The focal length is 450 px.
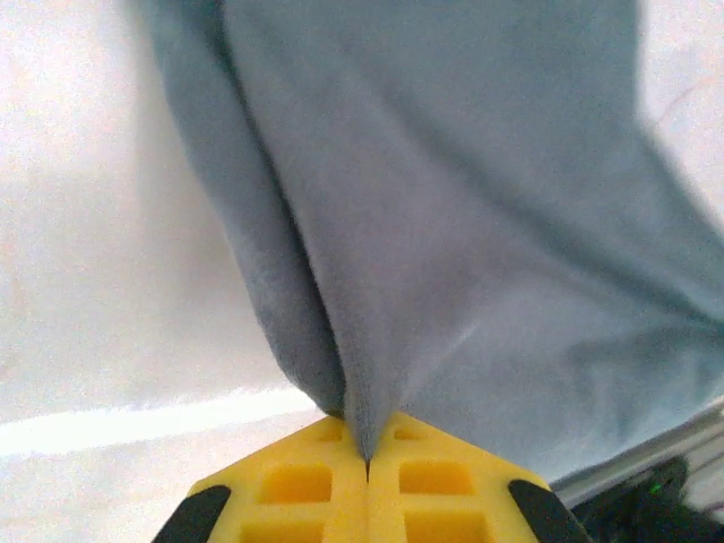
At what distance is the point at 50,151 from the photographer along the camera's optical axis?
0.137 meters

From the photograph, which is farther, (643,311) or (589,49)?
(643,311)

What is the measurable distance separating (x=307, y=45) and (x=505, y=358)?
7.33 inches

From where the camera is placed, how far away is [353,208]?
0.184 meters

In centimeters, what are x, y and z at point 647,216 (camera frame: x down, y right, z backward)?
(-3.8, 20.2, -31.2)

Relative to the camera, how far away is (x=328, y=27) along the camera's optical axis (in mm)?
176

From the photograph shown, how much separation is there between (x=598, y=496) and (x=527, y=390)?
0.625 ft

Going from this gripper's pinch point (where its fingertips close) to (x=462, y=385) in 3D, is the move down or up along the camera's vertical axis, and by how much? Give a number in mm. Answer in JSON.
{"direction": "down", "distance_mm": 24}

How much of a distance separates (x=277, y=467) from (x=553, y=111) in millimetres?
258

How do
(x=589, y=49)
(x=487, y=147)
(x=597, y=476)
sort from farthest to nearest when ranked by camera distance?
1. (x=597, y=476)
2. (x=589, y=49)
3. (x=487, y=147)

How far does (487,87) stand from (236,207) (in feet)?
0.491

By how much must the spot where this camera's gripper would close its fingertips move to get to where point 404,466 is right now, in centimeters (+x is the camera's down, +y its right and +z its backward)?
(-0.4, 0.5, 2.3)

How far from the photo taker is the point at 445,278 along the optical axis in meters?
0.219

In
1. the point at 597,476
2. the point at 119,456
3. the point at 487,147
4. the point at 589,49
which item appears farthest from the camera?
the point at 597,476

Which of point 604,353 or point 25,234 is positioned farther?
point 604,353

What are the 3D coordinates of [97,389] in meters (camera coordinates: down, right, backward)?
(0.041, -0.091, -0.152)

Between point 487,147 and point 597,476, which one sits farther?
point 597,476

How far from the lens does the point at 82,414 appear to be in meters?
0.150

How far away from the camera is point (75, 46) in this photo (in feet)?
0.450

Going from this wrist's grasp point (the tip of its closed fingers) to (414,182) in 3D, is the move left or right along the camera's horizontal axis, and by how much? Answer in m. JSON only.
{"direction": "right", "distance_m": 0.022}

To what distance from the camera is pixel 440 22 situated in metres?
0.209

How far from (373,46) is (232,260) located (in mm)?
107

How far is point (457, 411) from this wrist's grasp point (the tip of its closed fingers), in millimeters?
148

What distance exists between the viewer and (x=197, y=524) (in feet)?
0.181

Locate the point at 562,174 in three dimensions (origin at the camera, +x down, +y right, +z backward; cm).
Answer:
(-5.7, 12.0, -26.4)

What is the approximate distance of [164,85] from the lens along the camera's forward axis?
148mm

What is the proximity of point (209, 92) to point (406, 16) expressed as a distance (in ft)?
0.331
